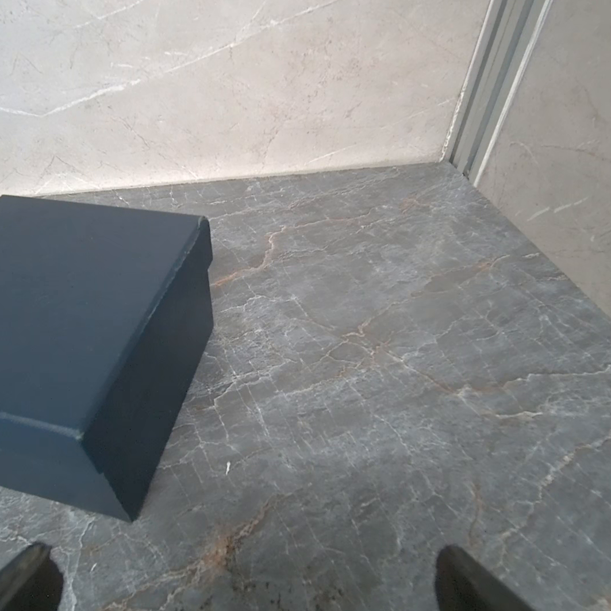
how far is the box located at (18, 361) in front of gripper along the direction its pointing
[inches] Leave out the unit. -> 2.5
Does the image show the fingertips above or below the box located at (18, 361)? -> below
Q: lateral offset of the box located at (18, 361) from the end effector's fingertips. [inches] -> 3.5 to the left
